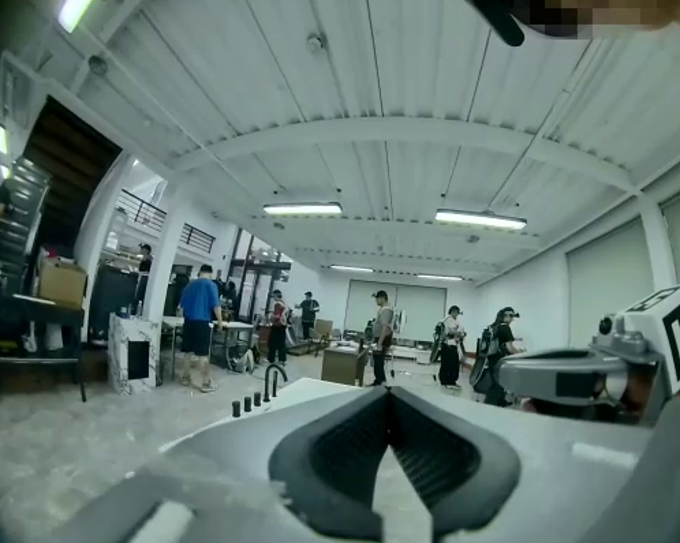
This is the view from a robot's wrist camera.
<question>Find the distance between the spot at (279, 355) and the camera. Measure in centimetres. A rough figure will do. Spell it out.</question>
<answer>four hundred thirty centimetres</answer>
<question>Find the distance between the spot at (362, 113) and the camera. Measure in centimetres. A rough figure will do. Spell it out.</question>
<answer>one hundred fifty-six centimetres</answer>
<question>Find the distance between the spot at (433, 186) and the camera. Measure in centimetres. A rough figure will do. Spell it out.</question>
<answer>two hundred twenty-five centimetres</answer>
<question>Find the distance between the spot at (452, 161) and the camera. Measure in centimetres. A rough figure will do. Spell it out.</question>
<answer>one hundred seventy-nine centimetres</answer>
